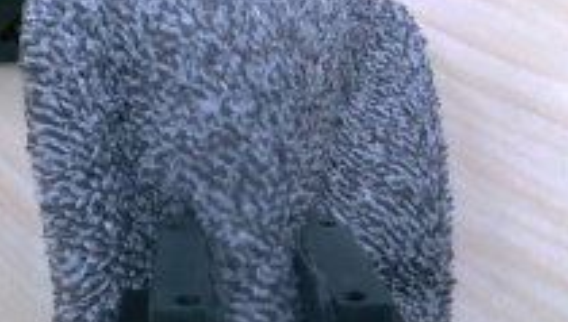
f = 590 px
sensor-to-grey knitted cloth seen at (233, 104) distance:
93 mm
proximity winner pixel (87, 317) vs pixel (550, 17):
Pixel (87, 317)
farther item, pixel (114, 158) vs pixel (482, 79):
Pixel (482, 79)
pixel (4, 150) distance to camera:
163 mm
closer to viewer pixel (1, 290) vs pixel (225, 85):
Pixel (225, 85)
